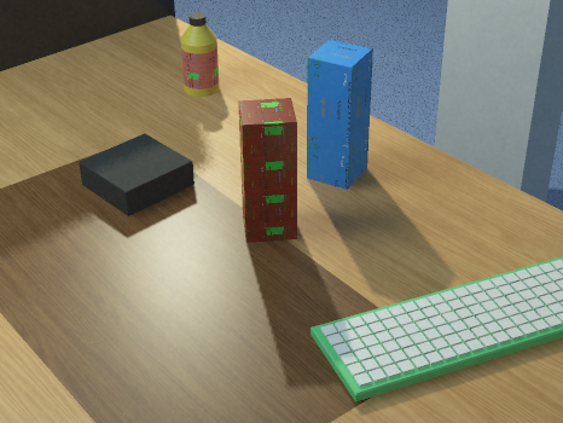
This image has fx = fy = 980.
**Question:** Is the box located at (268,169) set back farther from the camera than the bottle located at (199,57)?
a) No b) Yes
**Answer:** a) No

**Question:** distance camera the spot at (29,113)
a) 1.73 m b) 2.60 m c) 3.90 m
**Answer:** a) 1.73 m

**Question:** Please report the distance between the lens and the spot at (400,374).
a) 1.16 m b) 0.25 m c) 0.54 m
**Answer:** a) 1.16 m

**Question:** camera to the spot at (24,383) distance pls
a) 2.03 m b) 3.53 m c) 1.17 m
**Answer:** c) 1.17 m

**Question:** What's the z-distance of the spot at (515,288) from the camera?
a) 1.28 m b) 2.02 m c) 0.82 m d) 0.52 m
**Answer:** a) 1.28 m

